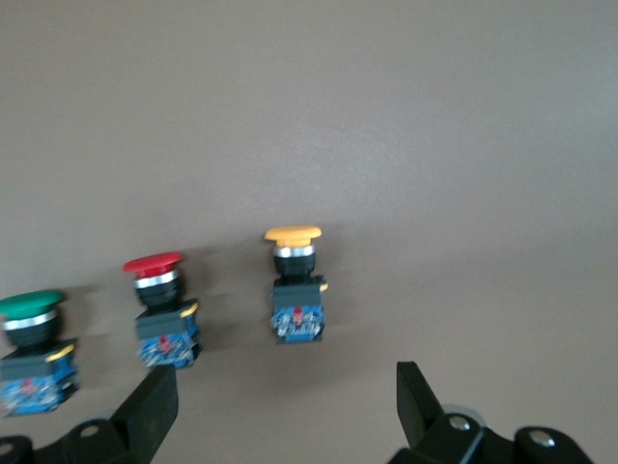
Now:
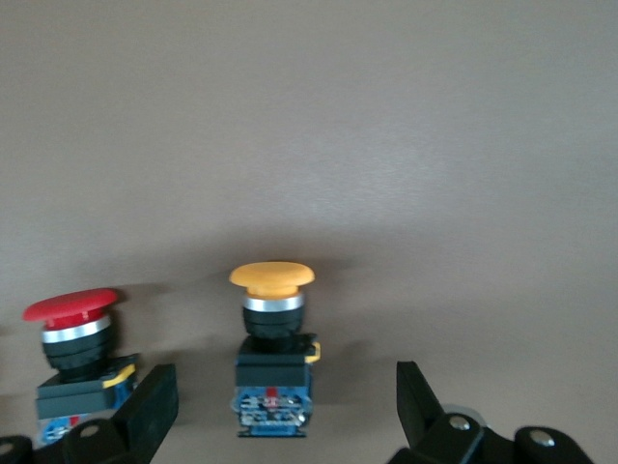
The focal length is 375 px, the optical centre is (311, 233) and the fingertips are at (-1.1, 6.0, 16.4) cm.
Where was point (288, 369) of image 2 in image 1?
[308, 295]
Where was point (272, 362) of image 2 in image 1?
[297, 291]
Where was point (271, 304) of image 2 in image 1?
[294, 252]
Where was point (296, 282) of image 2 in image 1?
[310, 235]
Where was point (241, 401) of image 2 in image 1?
[278, 319]
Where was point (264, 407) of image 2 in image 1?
[293, 322]
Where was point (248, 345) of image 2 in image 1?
[279, 280]
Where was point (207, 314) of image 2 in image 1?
[244, 267]
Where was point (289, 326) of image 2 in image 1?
[307, 266]
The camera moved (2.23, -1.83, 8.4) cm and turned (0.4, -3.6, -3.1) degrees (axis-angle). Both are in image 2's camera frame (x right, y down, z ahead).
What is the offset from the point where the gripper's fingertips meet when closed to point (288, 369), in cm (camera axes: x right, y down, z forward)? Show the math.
Match in image 1: (308, 295)
Lens distortion: small
Corrected for the turn = (308, 295) rotated by (-0.4, 3.6, 3.1) degrees = (328, 298)
Disparity in y = 298 - 369 = -71 px
Pixels from centre = 298 - 233 = 65 px
Depth = (focal length · move down - pixels from centre · move ahead) / disparity = (375 · (-1.83) - 65 · 8.4) / (-71) = (-686.25 - 546) / (-71) = -1232.25 / (-71) = 17.4 cm
Right of the camera = (x - centre x) · depth / focal length = (288 - 311) · 17.4 / 375 = -1.1 cm
Down from the camera = (y - centre y) · depth / focal length = (369 - 233) · 17.4 / 375 = 6.3 cm
Offset = (right, down, depth) - fingertips = (-1.1, 6.3, 17.4) - (-1.1, 6.0, 16.4) = (0.0, 0.3, 1.0) cm
Between the fingers? maybe
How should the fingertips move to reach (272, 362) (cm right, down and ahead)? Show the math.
Match in image 1: (297, 291)
Lens distortion: small
Corrected for the turn = (297, 291) rotated by (-0.4, 3.6, 3.1) degrees = (317, 293)
Disparity in y = 293 - 362 = -69 px
Pixels from centre = 293 - 233 = 60 px
Depth = (focal length · move down - pixels from centre · move ahead) / disparity = (375 · (-1.83) - 60 · 8.4) / (-69) = (-686.25 - 504) / (-69) = -1190.25 / (-69) = 17.2 cm
Right of the camera = (x - centre x) · depth / focal length = (272 - 311) · 17.2 / 375 = -1.8 cm
Down from the camera = (y - centre y) · depth / focal length = (362 - 233) · 17.2 / 375 = 5.9 cm
Offset = (right, down, depth) - fingertips = (-1.8, 5.9, 17.2) - (-1.1, 6.0, 16.4) = (-0.7, -0.1, 0.8) cm
Between the fingers? maybe
